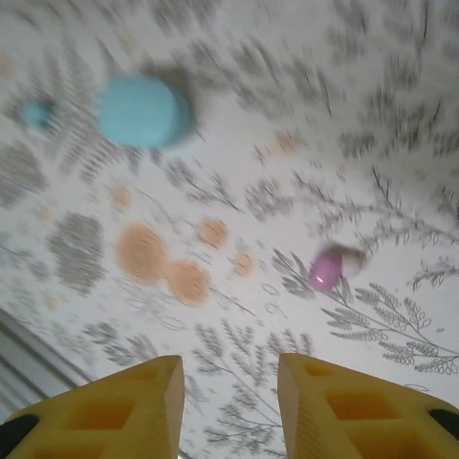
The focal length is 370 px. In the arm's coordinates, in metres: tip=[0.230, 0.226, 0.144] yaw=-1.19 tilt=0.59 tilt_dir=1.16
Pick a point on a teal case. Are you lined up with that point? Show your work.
Teal case: pixel (144, 109)
Going straight down, the gripper lands at: (323, 288)
Gap right in the picture ≈ -0.096 m
Gap up in the picture ≈ 0.103 m
Picture right, in the arm's axes = (cos(yaw), sin(yaw)) = (cos(-1.19), sin(-1.19)) = (0.372, -0.928)
Picture up, in the arm's axes = (-sin(yaw), cos(yaw)) = (0.928, 0.372)
Move = gap right × picture right + gap up × picture up = -0.096 × (0.372, -0.928) + 0.103 × (0.928, 0.372) = (0.060, 0.127) m
Target = tip + move = (0.230, 0.226) + (0.060, 0.127) = (0.290, 0.353) m
Length of the move = √(0.060² + 0.127²) = 0.140 m
Lined up (within 0.02 m)? 0.140 ≥ 0.02, so no
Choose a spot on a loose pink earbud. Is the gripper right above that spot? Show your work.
Loose pink earbud: pixel (334, 269)
Going straight down, the gripper lands at: (323, 288)
Gap right in the picture ≈ 0.007 m
Gap up in the picture ≈ 0.011 m
Picture right, in the arm's axes = (cos(yaw), sin(yaw)) = (cos(-1.19), sin(-1.19)) = (0.372, -0.928)
Picture up, in the arm's axes = (-sin(yaw), cos(yaw)) = (0.928, 0.372)
Move = gap right × picture right + gap up × picture up = 0.007 × (0.372, -0.928) + 0.011 × (0.928, 0.372) = (0.013, -0.002) m
Target = tip + move = (0.230, 0.226) + (0.013, -0.002) = (0.243, 0.224) m
Length of the move = √(0.013² + (-0.002)²) = 0.013 m
Lined up (within 0.02 m)? 0.013 < 0.02, so yes
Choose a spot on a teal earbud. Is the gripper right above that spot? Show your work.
Teal earbud: pixel (37, 115)
Going straight down, the gripper lands at: (323, 288)
Gap right in the picture ≈ -0.202 m
Gap up in the picture ≈ 0.116 m
Picture right, in the arm's axes = (cos(yaw), sin(yaw)) = (cos(-1.19), sin(-1.19)) = (0.372, -0.928)
Picture up, in the arm's axes = (-sin(yaw), cos(yaw)) = (0.928, 0.372)
Move = gap right × picture right + gap up × picture up = -0.202 × (0.372, -0.928) + 0.116 × (0.928, 0.372) = (0.033, 0.231) m
Target = tip + move = (0.230, 0.226) + (0.033, 0.231) = (0.263, 0.457) m
Length of the move = √(0.033² + 0.231²) = 0.233 m
Lined up (within 0.02 m)? 0.233 ≥ 0.02, so no
